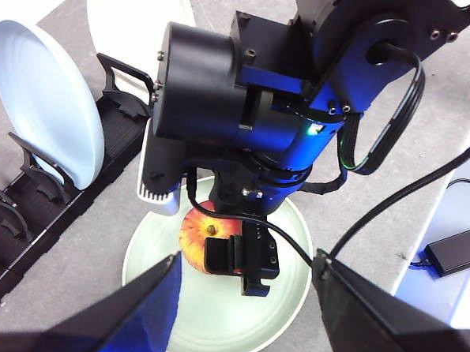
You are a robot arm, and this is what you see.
Please estimate how far the rack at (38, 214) lies ahead of the gripper tips along its pointing axis. (Unit: meters)
Roughly 0.296 m ahead of the tips.
What is the separation between the fingertips and the beige plate at (140, 24), in meters?
Distance is 0.448 m.
What is the current distance between the fingertips and the blue plate at (44, 102), in meters?
Close to 0.424 m.
Which direction and how far sideways to align the fingertips with the rack, in meters?
0.262 m left, more or less.
